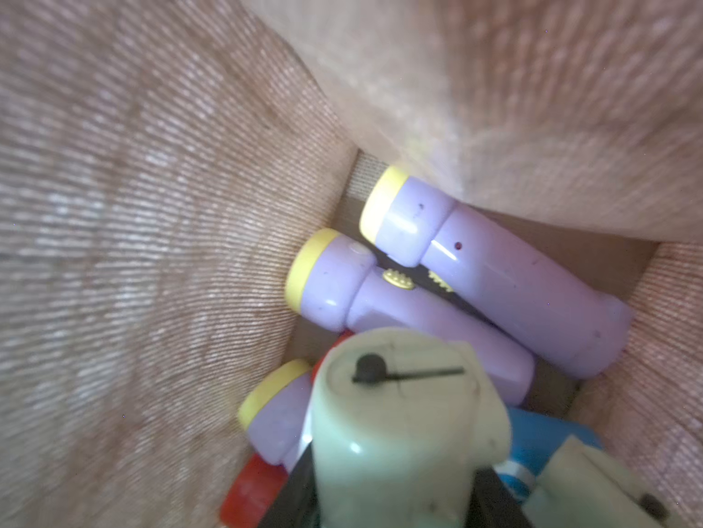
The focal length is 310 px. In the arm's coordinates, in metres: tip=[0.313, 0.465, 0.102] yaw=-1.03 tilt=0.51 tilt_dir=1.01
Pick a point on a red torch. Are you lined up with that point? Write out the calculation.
Red torch: at (250, 495)
Where the gripper would land: (394, 449)
Offset right in the picture ≈ -0.091 m
Offset up in the picture ≈ -0.062 m
Picture right, in the arm's axes = (cos(yaw), sin(yaw)) = (cos(-1.03), sin(-1.03)) = (0.515, -0.857)
Picture up, in the arm's axes = (-sin(yaw), cos(yaw)) = (0.857, 0.515)
Move = offset right × picture right + offset up × picture up = -0.091 × (0.515, -0.857) + (-0.062) × (0.857, 0.515) = (-0.100, 0.046) m
Goal = tip + move = (0.313, 0.465) + (-0.100, 0.046) = (0.213, 0.511) m
Distance to move = √((-0.100)² + 0.046²) = 0.110 m
Lined up (within 0.02 m)? 0.110 ≥ 0.02, so no
